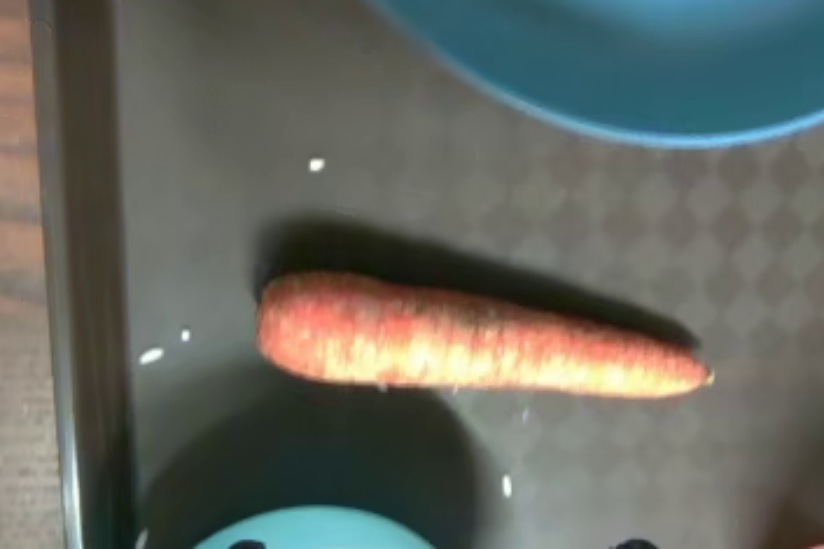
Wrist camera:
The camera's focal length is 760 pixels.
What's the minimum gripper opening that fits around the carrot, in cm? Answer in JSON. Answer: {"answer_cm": 2.3}
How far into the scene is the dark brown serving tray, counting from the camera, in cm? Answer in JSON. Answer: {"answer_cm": 18.7}
